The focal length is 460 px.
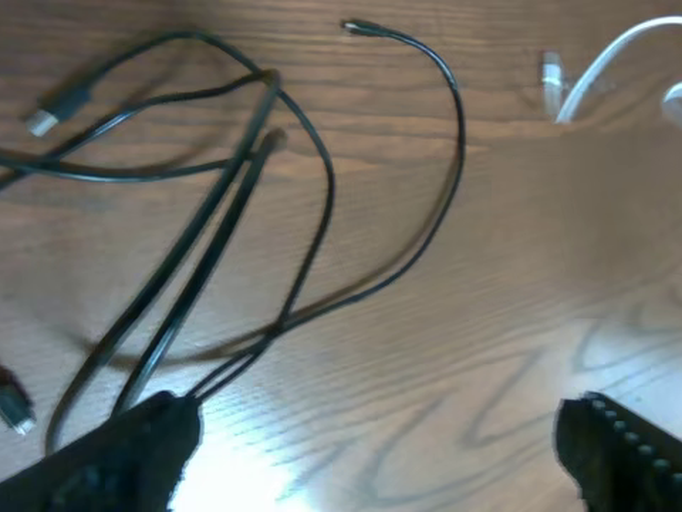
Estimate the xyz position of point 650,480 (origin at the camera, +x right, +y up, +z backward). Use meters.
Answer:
(0.049, -0.035, -0.068)

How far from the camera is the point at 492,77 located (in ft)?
1.207

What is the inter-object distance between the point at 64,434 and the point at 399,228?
233 mm

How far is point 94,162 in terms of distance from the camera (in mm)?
253

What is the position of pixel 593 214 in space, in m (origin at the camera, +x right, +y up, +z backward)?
(0.244, 0.041, -0.426)

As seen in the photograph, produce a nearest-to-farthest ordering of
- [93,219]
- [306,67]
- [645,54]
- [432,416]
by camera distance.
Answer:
[93,219]
[306,67]
[432,416]
[645,54]

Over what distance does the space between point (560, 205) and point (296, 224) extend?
25.3 centimetres

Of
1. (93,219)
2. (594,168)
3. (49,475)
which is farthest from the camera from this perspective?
(594,168)

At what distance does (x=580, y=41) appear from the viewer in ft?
1.355

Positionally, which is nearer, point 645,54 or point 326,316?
point 326,316

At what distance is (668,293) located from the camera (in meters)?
0.483

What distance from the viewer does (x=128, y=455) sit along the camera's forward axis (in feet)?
0.264

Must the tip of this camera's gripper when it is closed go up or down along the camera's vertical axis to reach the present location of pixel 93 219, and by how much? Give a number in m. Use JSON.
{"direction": "up", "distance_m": 0.053}

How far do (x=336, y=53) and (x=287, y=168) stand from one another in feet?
0.283

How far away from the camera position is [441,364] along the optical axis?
0.352 m

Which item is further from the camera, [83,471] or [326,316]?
[326,316]

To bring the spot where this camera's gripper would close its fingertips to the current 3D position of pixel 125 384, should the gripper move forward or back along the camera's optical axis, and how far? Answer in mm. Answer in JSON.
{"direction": "forward", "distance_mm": 167}

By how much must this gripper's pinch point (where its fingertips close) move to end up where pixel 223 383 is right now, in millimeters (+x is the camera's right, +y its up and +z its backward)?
(-77, -42, -188)

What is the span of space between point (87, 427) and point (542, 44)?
43.9cm

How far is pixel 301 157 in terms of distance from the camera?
0.987 ft

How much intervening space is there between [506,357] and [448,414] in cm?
7.3

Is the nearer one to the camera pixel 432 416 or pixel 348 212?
pixel 348 212

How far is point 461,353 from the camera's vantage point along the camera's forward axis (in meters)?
0.360

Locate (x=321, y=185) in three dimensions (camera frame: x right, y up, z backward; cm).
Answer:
(-1.2, 4.6, -30.8)

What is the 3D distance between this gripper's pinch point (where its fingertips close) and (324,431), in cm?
23.3

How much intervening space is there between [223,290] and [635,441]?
0.242 meters

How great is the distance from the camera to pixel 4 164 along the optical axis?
0.777 feet
